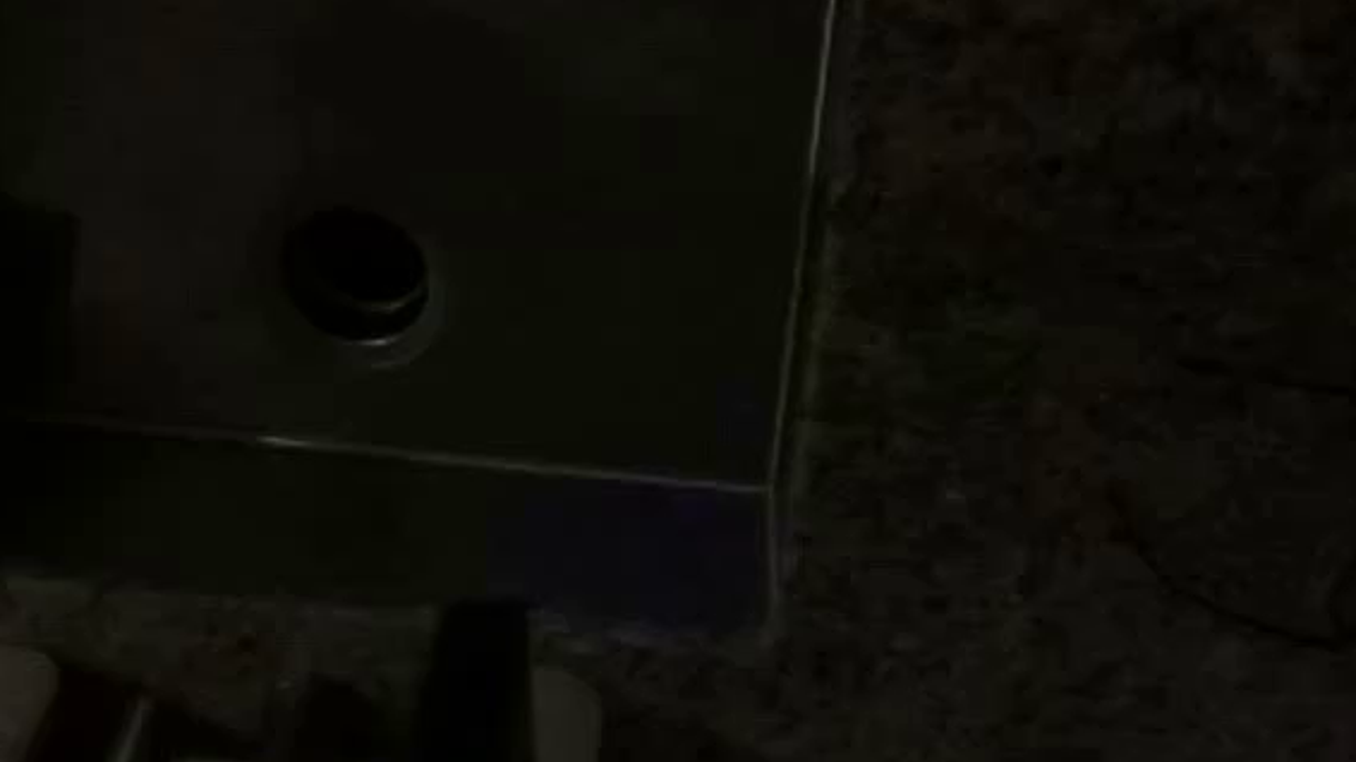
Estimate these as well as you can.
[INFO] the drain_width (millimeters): 93
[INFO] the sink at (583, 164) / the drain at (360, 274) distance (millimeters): 154
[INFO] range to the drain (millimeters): 1022
